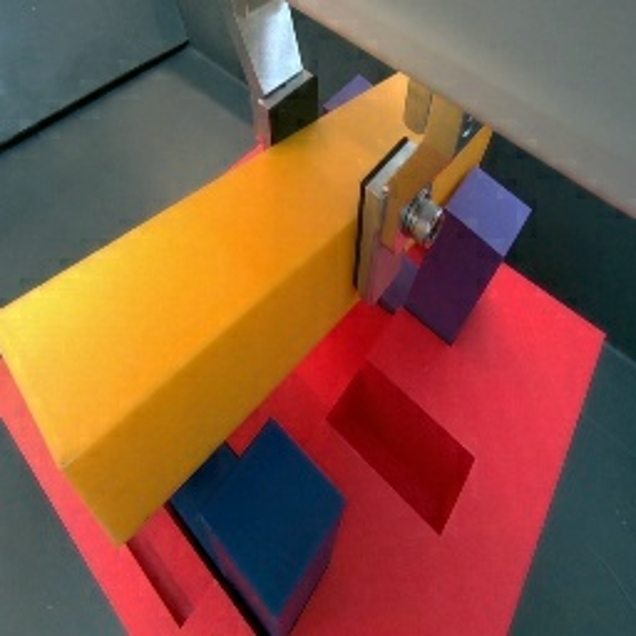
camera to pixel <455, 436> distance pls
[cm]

Pixel <455, 436> sits about 18.1 cm away.

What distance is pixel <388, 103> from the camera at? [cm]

It's about 15.0 cm away.

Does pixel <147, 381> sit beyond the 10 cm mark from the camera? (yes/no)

no

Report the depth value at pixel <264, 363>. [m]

Estimated at 0.111 m.

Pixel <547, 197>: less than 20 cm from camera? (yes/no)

no

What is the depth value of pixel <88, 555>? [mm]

It's about 151 mm away.

